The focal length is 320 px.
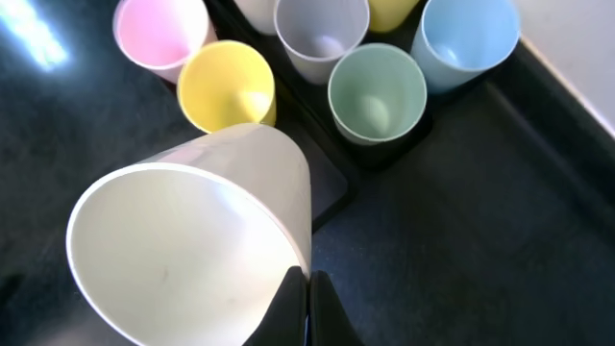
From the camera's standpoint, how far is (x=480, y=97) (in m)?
0.32

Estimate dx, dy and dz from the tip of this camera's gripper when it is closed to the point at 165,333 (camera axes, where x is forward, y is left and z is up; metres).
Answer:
(0.008, 0.048, -0.019)

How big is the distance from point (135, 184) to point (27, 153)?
0.34 m

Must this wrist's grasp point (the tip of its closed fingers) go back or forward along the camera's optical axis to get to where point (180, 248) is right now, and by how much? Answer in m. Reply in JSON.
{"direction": "forward", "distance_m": 0.029}

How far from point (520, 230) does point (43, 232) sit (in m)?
0.49

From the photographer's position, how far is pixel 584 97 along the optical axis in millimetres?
273

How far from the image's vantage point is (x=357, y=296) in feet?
1.03

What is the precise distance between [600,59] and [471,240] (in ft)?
0.61

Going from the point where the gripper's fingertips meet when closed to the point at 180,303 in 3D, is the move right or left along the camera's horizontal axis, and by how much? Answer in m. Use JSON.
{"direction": "left", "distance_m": 0.047}

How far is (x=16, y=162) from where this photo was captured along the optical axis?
1.102 ft

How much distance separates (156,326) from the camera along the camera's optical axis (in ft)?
0.35

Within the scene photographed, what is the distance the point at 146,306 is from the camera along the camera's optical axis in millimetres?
107

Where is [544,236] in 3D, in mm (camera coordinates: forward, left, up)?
(309, -236, -60)

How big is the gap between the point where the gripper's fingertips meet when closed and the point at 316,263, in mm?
224

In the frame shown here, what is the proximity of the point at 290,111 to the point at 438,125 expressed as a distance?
15.2 centimetres

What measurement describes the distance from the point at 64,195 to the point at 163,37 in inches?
8.00

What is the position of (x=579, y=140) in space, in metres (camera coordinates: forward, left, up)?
(0.298, -0.262, 0.034)

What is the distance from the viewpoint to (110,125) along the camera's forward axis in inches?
13.27

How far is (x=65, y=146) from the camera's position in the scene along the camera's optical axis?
33.7cm

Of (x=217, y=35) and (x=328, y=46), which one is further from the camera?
(x=217, y=35)

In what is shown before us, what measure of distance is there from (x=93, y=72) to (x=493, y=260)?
0.46 meters

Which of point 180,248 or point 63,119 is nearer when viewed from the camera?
point 180,248

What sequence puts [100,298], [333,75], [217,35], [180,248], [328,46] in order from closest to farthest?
[100,298], [180,248], [333,75], [328,46], [217,35]

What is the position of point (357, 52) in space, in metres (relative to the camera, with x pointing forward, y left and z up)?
(0.237, -0.039, 0.093)

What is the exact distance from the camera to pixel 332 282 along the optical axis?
314mm

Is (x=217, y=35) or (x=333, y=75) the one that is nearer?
(x=333, y=75)

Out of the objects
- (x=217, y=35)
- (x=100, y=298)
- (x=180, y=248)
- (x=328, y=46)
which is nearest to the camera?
(x=100, y=298)
